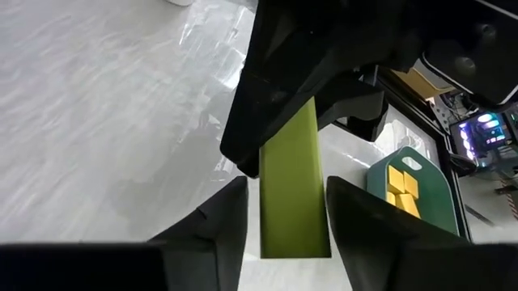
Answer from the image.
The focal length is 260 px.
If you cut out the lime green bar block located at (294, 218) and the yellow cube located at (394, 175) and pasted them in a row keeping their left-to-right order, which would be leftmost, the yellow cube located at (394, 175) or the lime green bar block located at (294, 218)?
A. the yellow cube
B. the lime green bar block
B. the lime green bar block
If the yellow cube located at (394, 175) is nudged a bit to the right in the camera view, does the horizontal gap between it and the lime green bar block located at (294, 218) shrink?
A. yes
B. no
B. no
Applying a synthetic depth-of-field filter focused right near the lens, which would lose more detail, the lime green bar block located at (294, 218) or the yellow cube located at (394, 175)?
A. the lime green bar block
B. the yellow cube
B. the yellow cube
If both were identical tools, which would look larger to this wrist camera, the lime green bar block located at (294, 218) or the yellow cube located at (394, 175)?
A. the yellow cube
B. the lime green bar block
B. the lime green bar block
